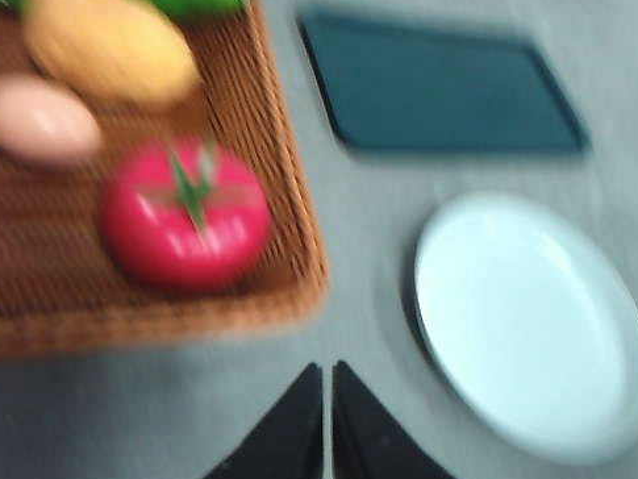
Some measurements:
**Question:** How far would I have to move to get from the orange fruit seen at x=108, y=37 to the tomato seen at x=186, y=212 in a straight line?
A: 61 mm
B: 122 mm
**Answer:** B

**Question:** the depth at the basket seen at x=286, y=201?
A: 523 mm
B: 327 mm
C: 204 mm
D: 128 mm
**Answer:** B

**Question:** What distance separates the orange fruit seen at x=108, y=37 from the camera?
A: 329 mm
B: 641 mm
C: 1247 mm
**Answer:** A

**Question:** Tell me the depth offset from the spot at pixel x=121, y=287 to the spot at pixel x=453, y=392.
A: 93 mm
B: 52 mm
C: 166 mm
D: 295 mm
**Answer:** B

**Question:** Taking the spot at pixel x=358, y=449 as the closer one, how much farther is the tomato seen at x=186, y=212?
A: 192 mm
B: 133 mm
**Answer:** A

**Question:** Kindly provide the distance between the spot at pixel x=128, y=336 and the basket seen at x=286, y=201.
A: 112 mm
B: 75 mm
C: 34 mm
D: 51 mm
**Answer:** A

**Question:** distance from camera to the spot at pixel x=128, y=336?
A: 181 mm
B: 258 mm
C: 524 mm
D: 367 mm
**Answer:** B

